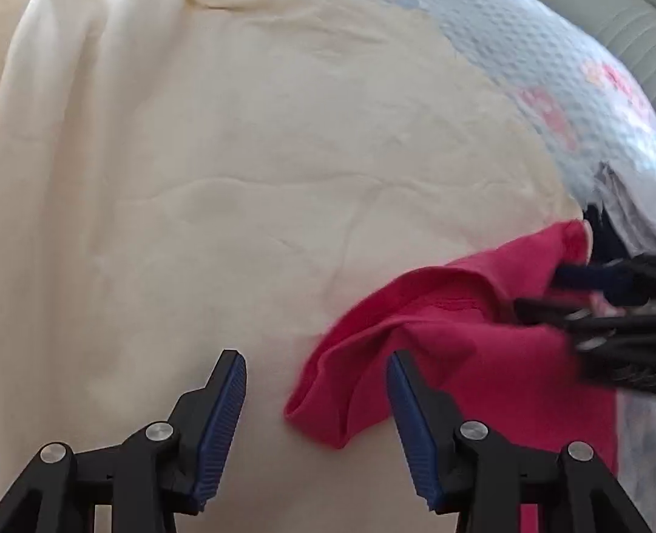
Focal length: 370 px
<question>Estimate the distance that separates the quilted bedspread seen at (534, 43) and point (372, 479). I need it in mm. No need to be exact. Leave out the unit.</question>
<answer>674</answer>
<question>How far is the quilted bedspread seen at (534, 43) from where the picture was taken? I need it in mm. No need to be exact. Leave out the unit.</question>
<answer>483</answer>
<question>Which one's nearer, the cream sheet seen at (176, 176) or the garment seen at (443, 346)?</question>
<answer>garment</answer>
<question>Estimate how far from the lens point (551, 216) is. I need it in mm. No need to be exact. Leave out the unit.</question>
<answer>247</answer>
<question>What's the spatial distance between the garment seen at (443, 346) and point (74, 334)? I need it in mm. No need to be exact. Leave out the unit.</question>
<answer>141</answer>
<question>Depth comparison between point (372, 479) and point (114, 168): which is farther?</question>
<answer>point (114, 168)</answer>
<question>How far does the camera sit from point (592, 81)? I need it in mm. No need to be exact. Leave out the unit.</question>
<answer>457</answer>
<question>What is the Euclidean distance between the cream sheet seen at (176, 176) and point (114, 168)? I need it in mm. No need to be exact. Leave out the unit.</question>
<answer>34</answer>
